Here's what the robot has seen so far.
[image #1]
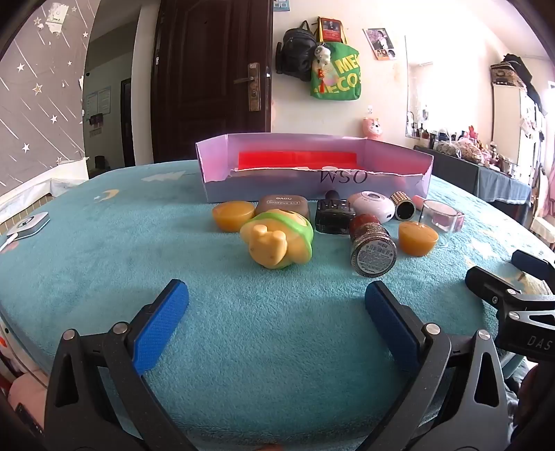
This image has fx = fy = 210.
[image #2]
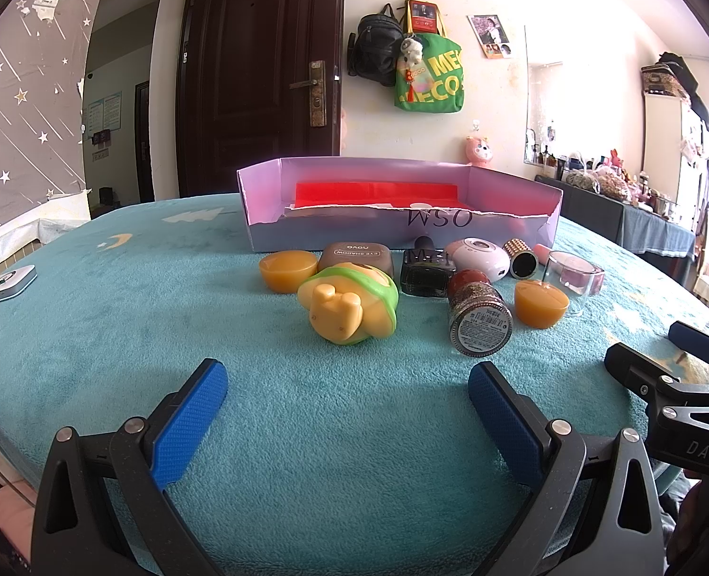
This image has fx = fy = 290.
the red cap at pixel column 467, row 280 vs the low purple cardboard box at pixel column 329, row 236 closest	the red cap
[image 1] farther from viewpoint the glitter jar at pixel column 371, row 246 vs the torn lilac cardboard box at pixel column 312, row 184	the torn lilac cardboard box
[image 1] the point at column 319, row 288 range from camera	117 mm
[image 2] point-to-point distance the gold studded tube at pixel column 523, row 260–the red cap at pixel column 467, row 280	86 mm
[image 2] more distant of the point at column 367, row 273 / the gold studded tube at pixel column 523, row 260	the gold studded tube at pixel column 523, row 260
